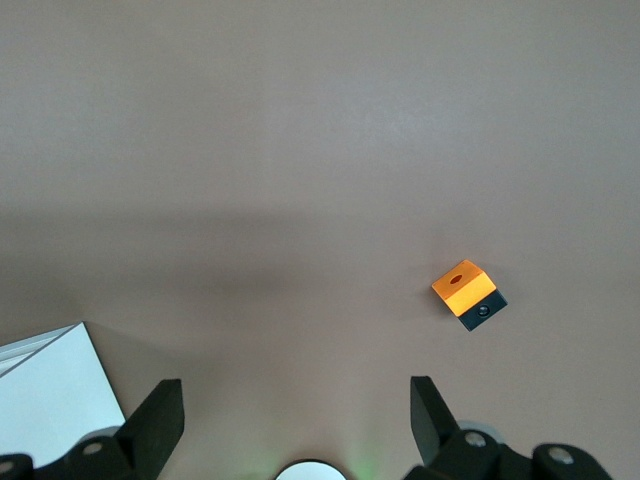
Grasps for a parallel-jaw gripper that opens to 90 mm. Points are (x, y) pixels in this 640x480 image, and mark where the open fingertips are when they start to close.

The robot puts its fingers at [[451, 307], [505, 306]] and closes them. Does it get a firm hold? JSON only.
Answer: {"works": false, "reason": "finger_hits_object"}

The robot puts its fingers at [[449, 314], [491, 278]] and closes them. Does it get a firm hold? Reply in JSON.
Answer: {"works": true}

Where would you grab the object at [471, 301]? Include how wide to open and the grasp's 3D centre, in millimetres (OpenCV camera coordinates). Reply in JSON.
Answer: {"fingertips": [[446, 313], [492, 277]], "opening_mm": 90, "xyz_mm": [229, 84, 603]}

